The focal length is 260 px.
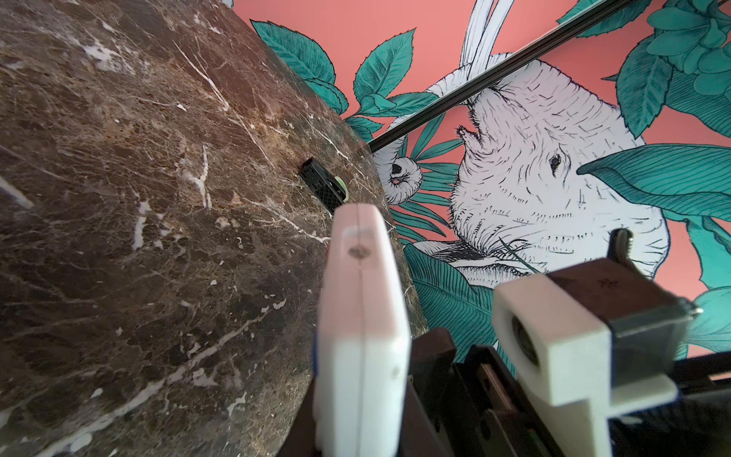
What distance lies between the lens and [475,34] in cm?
68.2

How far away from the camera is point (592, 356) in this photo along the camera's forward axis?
0.256 ft

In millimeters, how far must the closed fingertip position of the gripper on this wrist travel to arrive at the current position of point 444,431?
116

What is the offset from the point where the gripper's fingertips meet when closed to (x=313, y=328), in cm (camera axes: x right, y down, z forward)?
(-5.5, 7.5, 22.7)

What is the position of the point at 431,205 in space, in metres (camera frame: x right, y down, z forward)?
(0.247, -0.047, 0.854)

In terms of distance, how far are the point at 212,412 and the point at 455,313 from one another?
71.5 cm

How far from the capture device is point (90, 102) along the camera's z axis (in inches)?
7.74

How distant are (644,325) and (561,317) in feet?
0.062

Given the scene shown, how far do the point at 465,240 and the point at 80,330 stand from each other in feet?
2.649

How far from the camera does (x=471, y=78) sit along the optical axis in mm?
821

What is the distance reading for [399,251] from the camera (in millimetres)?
754

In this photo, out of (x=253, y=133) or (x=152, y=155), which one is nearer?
(x=152, y=155)

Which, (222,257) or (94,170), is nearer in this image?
(94,170)

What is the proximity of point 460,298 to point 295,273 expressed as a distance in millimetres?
608

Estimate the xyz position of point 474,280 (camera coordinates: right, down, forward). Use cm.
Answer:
(34.7, 16.5, 76.0)

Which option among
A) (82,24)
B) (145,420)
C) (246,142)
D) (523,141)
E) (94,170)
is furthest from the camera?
(523,141)

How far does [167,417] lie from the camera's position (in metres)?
0.169

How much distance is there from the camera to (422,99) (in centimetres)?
84.2

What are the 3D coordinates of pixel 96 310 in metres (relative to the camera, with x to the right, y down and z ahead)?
(-0.162, 0.052, 0.159)

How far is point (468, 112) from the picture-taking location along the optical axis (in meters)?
0.845

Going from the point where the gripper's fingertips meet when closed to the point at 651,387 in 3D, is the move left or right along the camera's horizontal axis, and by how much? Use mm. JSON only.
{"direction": "right", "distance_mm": 97}

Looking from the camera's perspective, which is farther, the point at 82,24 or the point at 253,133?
the point at 253,133

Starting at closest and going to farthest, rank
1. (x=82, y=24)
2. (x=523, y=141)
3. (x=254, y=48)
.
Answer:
1. (x=82, y=24)
2. (x=254, y=48)
3. (x=523, y=141)

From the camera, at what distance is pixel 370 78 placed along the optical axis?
70.6 cm

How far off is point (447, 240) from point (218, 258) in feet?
2.317

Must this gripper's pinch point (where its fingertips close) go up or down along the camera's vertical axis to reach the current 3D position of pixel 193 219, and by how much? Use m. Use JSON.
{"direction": "up", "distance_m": 0.051}

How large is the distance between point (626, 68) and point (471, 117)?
376 millimetres
